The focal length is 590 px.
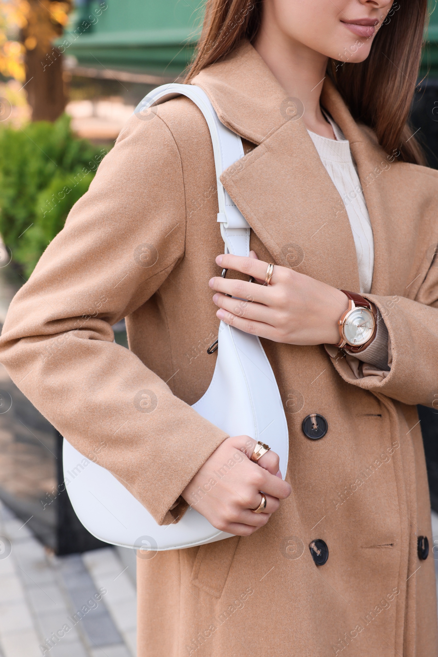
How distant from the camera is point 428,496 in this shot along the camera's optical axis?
1578 millimetres

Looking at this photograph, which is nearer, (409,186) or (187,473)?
(187,473)

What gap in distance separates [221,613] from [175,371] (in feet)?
1.70

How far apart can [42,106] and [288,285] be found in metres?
8.76

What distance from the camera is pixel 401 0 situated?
166cm

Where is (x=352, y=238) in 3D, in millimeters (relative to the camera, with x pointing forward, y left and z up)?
(1312, -295, 199)

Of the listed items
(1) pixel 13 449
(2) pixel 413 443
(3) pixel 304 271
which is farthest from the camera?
(1) pixel 13 449

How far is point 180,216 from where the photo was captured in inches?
46.5

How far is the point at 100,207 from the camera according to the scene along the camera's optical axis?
114cm

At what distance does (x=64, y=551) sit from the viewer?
354 cm

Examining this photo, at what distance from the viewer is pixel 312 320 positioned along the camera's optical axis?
3.99 ft

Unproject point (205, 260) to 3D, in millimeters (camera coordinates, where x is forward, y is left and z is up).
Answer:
(1223, 27, 141)

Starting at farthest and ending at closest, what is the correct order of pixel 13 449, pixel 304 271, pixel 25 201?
pixel 25 201, pixel 13 449, pixel 304 271

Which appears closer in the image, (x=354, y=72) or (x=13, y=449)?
(x=354, y=72)

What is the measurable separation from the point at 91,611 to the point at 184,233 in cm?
263

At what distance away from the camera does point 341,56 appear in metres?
1.33

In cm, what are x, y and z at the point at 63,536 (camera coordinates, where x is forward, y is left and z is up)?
(349, 92, -123)

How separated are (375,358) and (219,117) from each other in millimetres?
635

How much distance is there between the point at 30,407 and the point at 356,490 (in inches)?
106

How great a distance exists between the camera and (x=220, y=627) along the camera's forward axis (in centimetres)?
125

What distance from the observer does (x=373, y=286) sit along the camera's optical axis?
1412mm

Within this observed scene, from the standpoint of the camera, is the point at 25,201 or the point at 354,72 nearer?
the point at 354,72

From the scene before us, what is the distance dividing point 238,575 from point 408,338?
0.64 m
